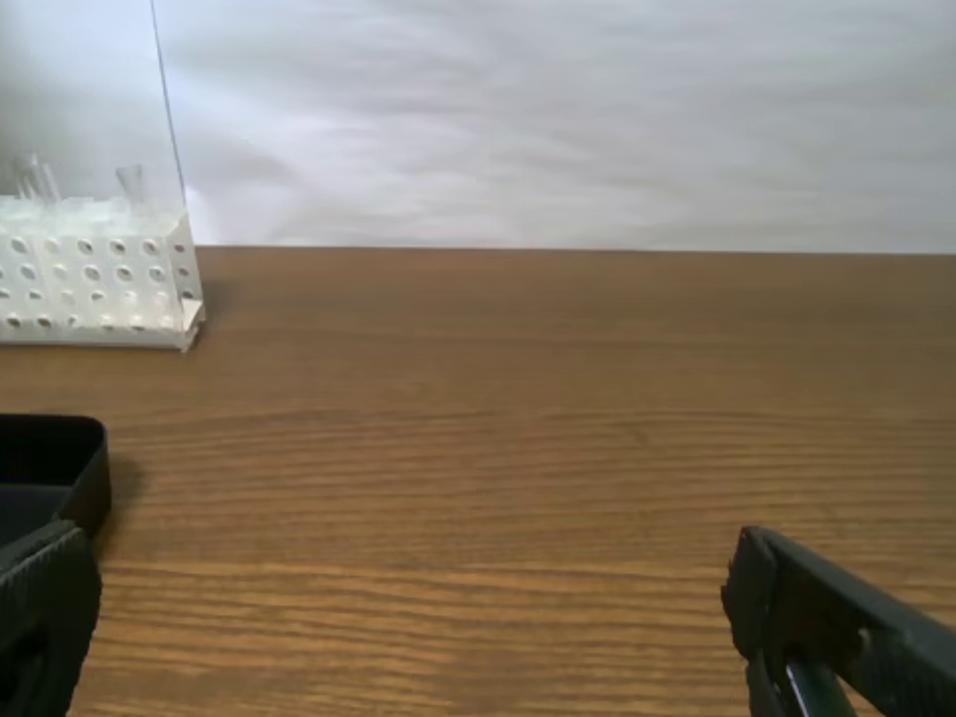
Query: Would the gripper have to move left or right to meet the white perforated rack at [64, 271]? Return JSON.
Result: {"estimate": "left"}
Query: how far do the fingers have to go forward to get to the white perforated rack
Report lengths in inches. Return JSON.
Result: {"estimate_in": 12.5}
